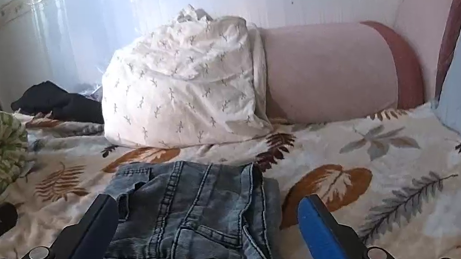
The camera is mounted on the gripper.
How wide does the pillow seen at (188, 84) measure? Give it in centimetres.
Best guess: 39.5 cm.
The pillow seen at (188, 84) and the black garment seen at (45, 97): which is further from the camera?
The black garment is more distant.
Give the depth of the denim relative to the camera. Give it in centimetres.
The denim sits about 26.4 cm away.
